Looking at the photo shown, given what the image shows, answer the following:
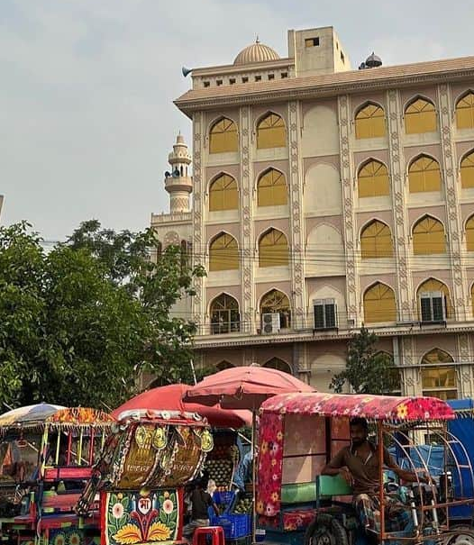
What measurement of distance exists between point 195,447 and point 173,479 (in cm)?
35

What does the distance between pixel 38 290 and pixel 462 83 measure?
26.1 metres

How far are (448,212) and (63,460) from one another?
31.3 meters

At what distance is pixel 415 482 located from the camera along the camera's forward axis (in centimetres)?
844

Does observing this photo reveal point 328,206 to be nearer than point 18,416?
No

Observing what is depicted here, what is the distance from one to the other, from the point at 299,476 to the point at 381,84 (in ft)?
117

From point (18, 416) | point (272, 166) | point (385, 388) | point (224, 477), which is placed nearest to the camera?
point (18, 416)

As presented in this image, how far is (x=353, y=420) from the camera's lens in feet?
28.0

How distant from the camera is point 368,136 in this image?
43.2 m

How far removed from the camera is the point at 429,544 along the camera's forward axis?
7903 mm

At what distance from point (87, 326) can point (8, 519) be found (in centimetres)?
1392

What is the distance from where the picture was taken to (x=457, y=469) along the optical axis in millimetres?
11162

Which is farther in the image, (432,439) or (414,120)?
(414,120)

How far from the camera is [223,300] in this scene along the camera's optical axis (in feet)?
144

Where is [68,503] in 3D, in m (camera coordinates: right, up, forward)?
(-1.57, -2.17, 9.15)

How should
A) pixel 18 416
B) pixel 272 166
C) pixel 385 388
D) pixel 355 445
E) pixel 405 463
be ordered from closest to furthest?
pixel 355 445
pixel 405 463
pixel 18 416
pixel 385 388
pixel 272 166

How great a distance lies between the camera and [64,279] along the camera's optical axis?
22.7m

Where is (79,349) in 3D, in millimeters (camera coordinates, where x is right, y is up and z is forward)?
(-3789, -1846, 23334)

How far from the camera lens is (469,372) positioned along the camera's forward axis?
39514 mm

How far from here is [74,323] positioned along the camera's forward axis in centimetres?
2271

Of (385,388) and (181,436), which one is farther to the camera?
(385,388)

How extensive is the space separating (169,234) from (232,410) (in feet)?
123

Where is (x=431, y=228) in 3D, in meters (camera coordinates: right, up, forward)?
(8.79, 1.99, 41.73)
